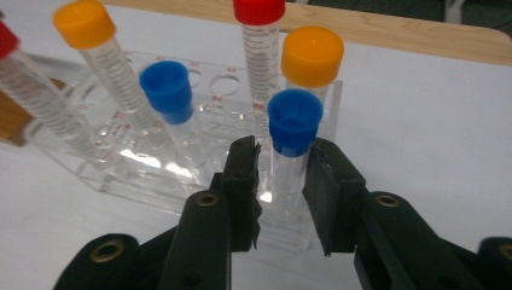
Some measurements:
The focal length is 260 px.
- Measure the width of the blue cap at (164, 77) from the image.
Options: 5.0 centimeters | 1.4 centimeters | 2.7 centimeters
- 1.4 centimeters
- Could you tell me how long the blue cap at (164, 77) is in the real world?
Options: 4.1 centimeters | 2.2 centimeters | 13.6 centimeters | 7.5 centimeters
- 2.2 centimeters
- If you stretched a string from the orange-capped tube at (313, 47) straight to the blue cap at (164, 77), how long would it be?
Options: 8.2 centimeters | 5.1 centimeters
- 5.1 centimeters
